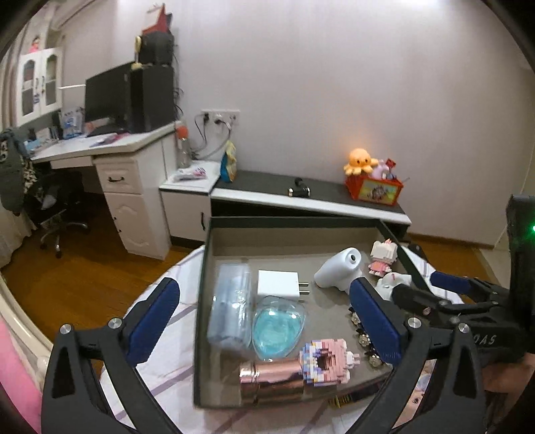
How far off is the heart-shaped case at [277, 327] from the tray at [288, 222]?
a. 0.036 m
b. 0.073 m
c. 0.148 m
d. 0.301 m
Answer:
c
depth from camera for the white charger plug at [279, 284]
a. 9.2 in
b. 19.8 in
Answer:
a
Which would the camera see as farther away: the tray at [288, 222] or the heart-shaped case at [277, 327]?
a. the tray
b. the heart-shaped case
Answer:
a
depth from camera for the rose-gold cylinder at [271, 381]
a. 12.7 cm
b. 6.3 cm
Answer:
a
